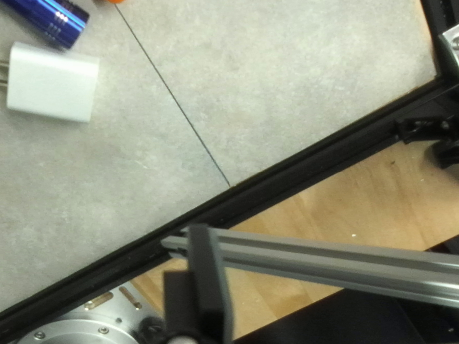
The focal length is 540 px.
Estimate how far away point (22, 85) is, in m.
0.324
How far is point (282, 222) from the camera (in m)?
0.427
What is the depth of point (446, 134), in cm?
34.9
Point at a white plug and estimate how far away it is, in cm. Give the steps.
Position in the image: (49, 84)
Endpoints: (35, 113), (46, 50)
Apparent span = sqrt((46 - 35)^2 + (113 - 50)^2) = 64 px
Real span ≈ 3.9 cm
Depth = focal length * real span / apparent span = 540 * 3.9 / 64 = 32.9 cm
